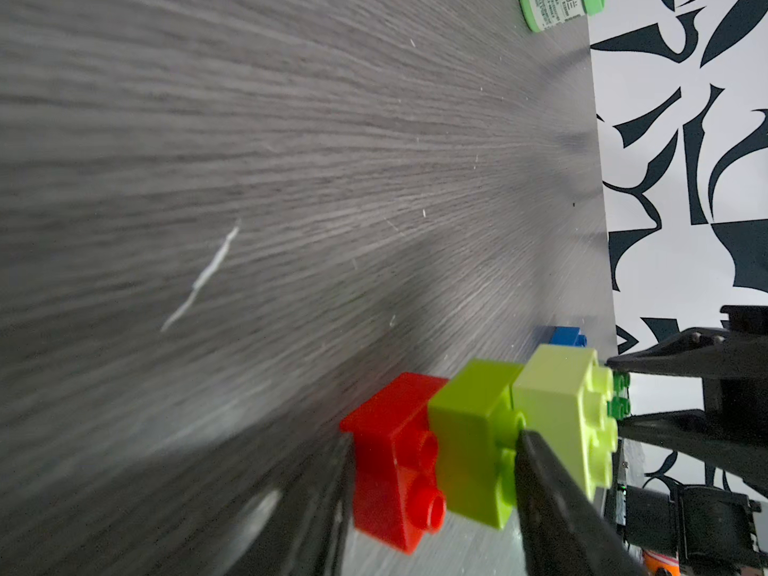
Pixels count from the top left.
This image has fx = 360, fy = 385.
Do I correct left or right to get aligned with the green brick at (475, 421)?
right
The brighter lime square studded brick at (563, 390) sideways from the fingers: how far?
right by 3.6 centimetres
